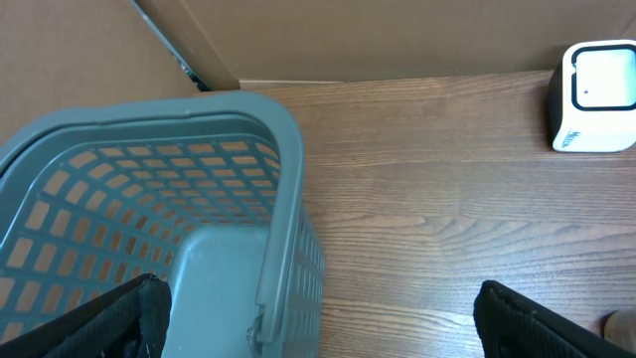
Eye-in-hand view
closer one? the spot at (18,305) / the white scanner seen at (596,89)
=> The spot at (18,305), I think.
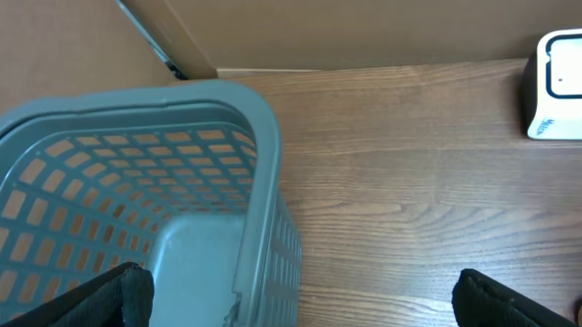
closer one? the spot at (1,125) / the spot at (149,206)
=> The spot at (1,125), I think.
